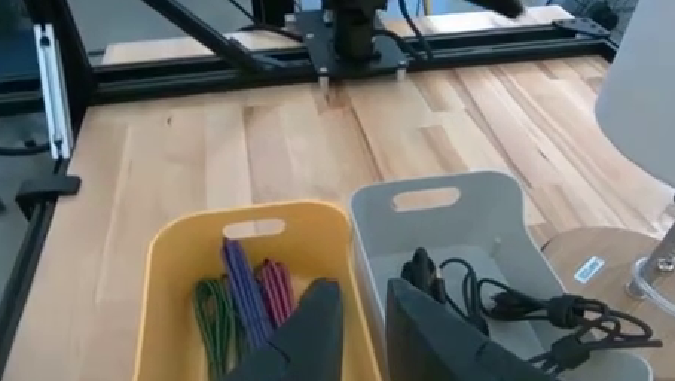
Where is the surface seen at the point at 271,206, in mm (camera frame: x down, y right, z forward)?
(12, -51, 365)

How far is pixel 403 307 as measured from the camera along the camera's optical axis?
0.089 metres

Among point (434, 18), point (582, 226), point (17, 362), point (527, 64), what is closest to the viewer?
point (17, 362)

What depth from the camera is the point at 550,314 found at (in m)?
0.320

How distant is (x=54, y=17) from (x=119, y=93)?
0.116m

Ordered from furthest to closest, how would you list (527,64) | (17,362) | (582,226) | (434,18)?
(434,18) → (527,64) → (582,226) → (17,362)

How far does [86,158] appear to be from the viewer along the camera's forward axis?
21.45 inches

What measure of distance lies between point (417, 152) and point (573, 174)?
6.49 inches

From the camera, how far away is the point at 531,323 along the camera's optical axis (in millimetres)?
368

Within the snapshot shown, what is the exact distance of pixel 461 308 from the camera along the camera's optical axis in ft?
1.250

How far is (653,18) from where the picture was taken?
23.5cm

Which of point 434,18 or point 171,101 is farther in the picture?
point 434,18

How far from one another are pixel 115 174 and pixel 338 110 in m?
0.275

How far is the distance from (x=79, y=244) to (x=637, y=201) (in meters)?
0.545

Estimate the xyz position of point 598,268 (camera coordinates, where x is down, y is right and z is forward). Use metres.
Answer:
(0.061, 0.204, 0.379)

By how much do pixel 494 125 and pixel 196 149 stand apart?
0.353 metres

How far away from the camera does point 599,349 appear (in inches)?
11.42

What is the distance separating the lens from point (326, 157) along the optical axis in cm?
54.2

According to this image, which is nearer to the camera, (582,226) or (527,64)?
(582,226)

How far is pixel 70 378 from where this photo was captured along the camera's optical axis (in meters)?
0.339

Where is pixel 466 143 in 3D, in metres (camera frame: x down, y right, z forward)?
(-0.053, 0.147, 0.561)

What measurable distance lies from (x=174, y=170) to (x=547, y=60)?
0.546 meters

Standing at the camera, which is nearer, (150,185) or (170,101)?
(150,185)
